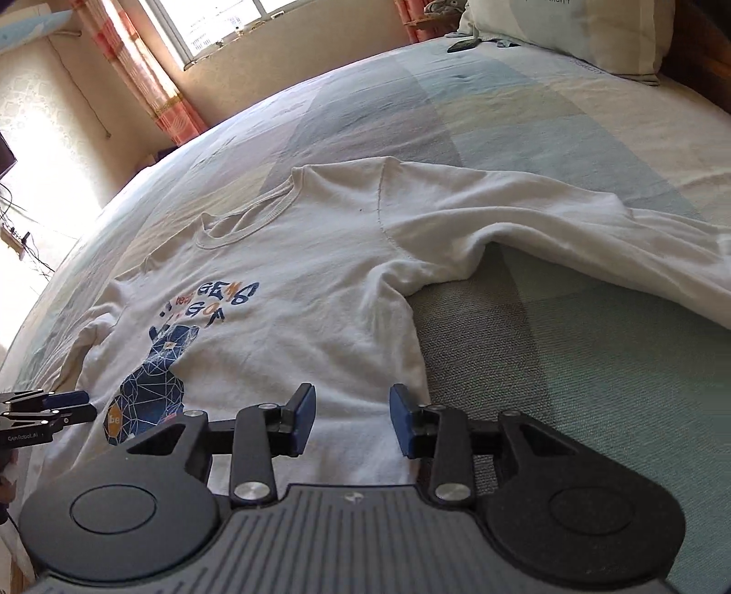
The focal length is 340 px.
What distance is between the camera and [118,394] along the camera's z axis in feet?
0.796

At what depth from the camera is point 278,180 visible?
406mm

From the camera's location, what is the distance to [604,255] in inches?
5.18

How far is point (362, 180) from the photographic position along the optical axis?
0.980 feet

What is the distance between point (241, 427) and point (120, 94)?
3044 millimetres

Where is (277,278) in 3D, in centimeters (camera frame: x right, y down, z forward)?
(-6.0, -2.9, 25.9)

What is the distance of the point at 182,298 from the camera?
1.028 feet

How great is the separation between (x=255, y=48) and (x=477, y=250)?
2.489 m

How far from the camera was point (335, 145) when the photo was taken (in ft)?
1.352

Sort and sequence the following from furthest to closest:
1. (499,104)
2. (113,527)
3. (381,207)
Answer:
(499,104)
(381,207)
(113,527)

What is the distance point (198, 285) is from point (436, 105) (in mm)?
379

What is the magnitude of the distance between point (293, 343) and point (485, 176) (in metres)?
0.199

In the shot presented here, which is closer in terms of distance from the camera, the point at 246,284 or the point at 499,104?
the point at 246,284

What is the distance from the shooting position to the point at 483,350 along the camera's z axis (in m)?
0.163

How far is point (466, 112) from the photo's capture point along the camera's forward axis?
349 mm

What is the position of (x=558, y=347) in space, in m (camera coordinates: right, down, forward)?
(0.100, 0.016, 0.146)

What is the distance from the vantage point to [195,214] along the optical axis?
47.2cm

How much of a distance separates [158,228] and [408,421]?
0.585 meters

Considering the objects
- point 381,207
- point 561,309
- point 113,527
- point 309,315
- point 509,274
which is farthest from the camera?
point 381,207

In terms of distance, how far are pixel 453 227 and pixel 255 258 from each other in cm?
18.4

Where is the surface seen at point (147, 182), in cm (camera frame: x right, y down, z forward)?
(-78.4, -50.2, 104.2)

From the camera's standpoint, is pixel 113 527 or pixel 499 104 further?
pixel 499 104

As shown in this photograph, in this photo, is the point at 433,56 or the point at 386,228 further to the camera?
the point at 433,56
